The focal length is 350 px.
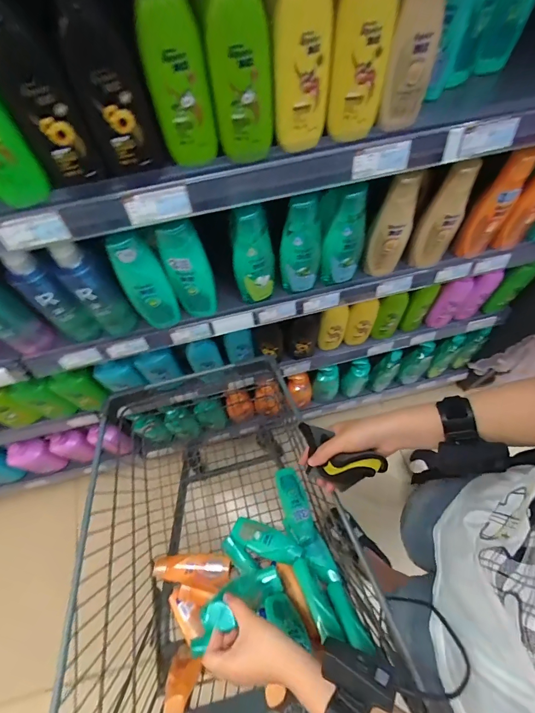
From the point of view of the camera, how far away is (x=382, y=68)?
379 millimetres

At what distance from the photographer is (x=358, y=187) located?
20.16 inches

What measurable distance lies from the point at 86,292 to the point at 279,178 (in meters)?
0.342

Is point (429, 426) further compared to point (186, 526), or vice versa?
point (186, 526)

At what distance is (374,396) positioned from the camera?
4.344 ft

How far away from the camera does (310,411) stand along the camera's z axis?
131.6 cm

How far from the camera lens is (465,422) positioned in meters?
0.412

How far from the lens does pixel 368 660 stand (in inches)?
13.31

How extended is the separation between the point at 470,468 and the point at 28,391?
87.1 cm

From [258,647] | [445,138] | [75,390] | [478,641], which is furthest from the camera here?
[75,390]

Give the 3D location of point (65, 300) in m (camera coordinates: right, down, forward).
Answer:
(-0.337, -0.093, 0.582)

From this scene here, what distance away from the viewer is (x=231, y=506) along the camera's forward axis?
859mm

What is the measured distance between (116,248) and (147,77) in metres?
0.222

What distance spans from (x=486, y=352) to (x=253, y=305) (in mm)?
912

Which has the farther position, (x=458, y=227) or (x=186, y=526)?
(x=186, y=526)

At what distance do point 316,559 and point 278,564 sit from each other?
0.271ft

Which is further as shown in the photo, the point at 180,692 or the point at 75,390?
the point at 75,390

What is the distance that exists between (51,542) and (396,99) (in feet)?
4.800

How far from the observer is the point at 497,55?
0.493 m

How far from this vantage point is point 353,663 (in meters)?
0.340

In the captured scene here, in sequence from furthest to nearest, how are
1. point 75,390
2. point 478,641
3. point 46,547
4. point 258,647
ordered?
1. point 46,547
2. point 75,390
3. point 258,647
4. point 478,641

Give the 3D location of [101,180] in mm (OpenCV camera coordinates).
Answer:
(-191, -203, 402)

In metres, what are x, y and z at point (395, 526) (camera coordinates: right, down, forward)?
(0.475, 0.631, 1.298)
